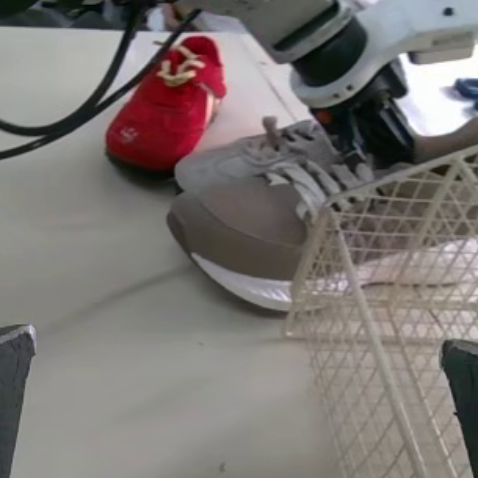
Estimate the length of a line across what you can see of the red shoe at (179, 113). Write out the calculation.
Physical size: about 6.2 cm
Edge pixels: (142, 84), (203, 131)
Size in the image = sqrt((203 - 142)^2 + (131 - 84)^2) = 77 px
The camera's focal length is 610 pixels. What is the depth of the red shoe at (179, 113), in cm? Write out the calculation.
Depth = focal length * physical size / size in the image = 610 * 6.2 / 77 = 49.1 cm
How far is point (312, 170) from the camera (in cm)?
39.5
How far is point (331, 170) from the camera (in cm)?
39.9
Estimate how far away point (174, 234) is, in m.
0.390
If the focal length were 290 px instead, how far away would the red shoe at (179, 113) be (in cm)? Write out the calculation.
Depth = focal length * physical size / size in the image = 290 * 6.2 / 77 = 23.4 cm
